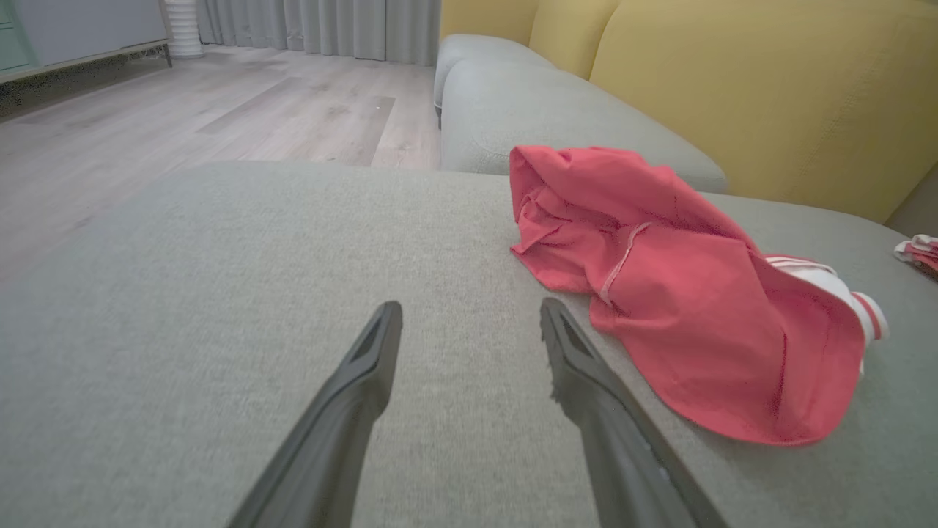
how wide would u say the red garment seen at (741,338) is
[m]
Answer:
Somewhere near 0.095m.
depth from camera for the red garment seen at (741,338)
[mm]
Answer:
I'd say 180mm.
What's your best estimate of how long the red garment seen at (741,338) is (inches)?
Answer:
My estimate is 9.8in.
